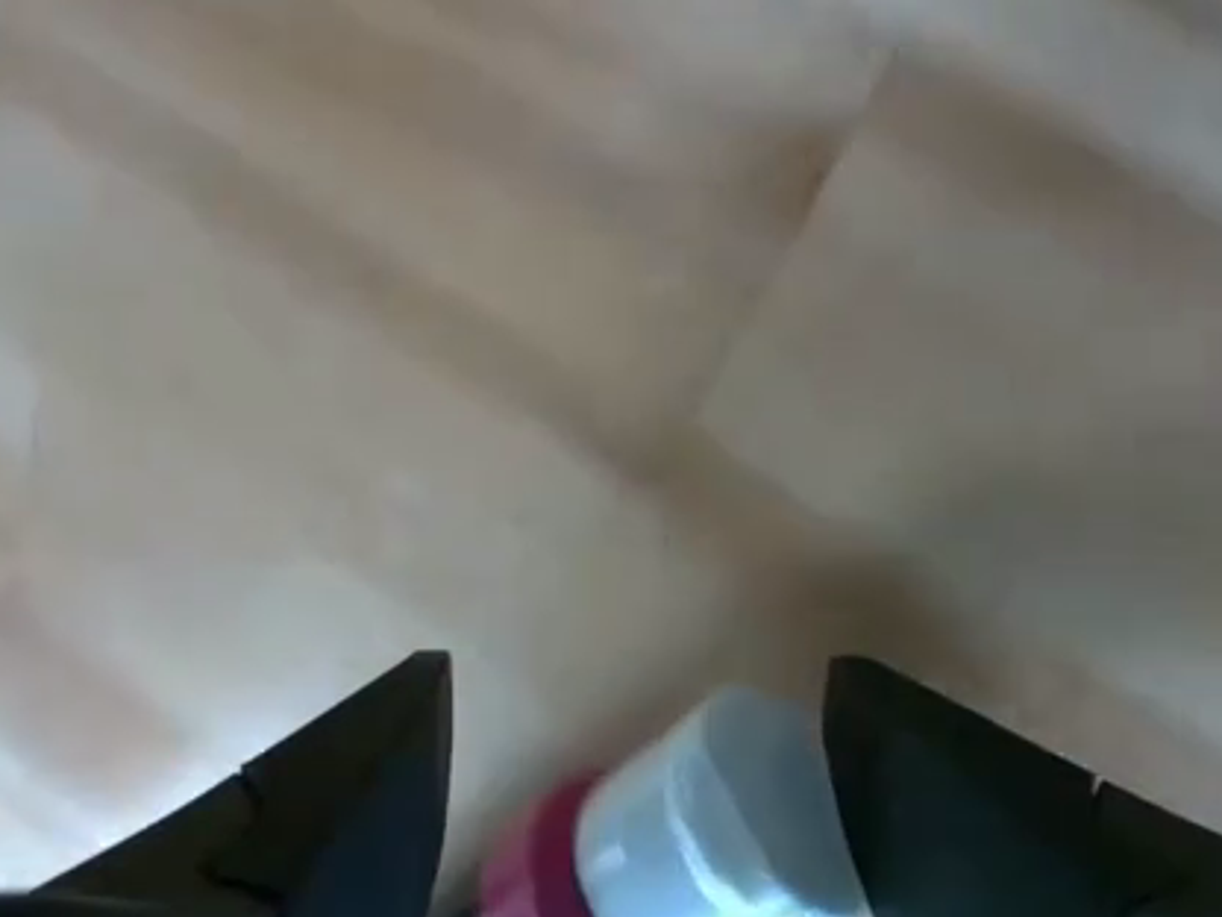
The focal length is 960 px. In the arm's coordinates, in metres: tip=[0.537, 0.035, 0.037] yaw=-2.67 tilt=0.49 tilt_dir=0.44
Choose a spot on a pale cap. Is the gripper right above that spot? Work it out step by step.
Pale cap: at (656, 880)
Where the gripper would land: (689, 674)
Offset right in the image ≈ 0.005 m (as if seen from straight overhead; perspective puts the point's pixel left of the landing spot)
Offset up in the image ≈ -0.014 m
Image right, in the arm's axes = (cos(yaw), sin(yaw)) = (cos(-2.67), sin(-2.67)) = (-0.891, -0.454)
Image up, in the arm's axes = (-sin(yaw), cos(yaw)) = (0.454, -0.891)
Move = offset right × image right + offset up × image up = 0.005 × (-0.891, -0.454) + (-0.014) × (0.454, -0.891) = (-0.011, 0.010) m
Target = tip + move = (0.537, 0.035) + (-0.011, 0.010) = (0.526, 0.045) m
Distance to move = √((-0.011)² + 0.010²) = 0.015 m
Lined up (within 0.02 m)? 0.015 < 0.02, so yes
